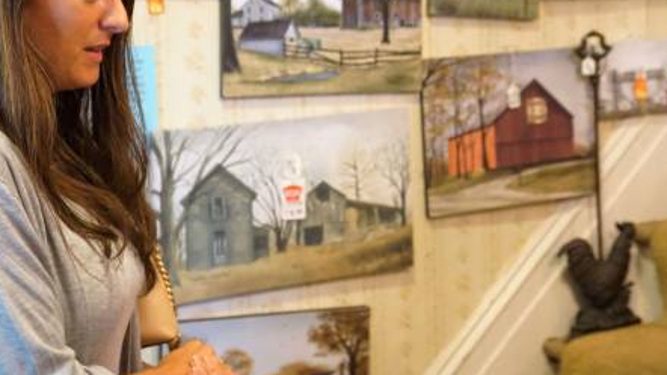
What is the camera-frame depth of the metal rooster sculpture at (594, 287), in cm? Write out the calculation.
Edge pixels: (618, 222), (617, 328)
Actual size across the view ≈ 24.9 cm
Apparent size = √((618 − 617)² + (328 − 222)²) = 106 px
Focal length ≈ 960 px
Depth = focal length × actual size ÷ apparent size = 960 × 24.9 ÷ 106 = 225.5 cm
